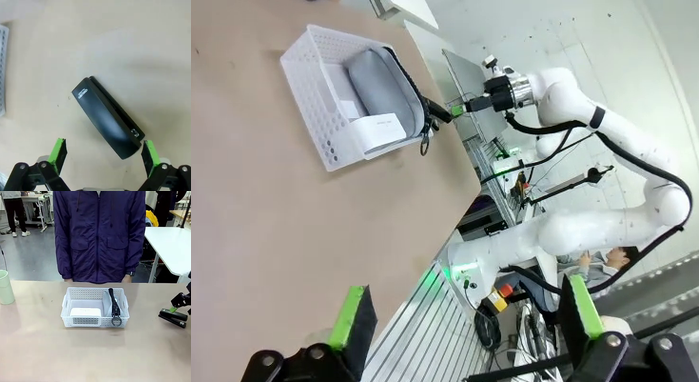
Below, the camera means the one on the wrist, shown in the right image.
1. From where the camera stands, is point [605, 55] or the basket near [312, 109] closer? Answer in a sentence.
From the camera's viewpoint, the closer of point [605, 55] and the basket near [312, 109] is the basket near [312, 109].
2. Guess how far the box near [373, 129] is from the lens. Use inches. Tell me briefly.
The depth of the box near [373, 129] is 19.6 in.
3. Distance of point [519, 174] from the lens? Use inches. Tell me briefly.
Point [519, 174] sits 89.8 in from the camera.
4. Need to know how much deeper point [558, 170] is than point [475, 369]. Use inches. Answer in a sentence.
From the camera, point [558, 170] is more distant than point [475, 369] by 92.0 in.
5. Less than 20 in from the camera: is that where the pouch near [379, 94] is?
No.
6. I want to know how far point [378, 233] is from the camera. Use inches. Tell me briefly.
Looking through the camera, point [378, 233] is about 21.2 in away.
